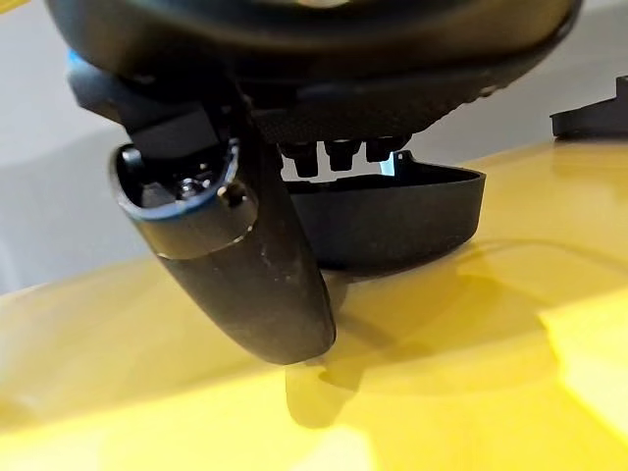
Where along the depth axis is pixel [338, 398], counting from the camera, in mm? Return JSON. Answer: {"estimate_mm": 102}
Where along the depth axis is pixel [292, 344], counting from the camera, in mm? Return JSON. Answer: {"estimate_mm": 82}
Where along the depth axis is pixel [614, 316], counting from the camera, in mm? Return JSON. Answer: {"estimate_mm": 103}
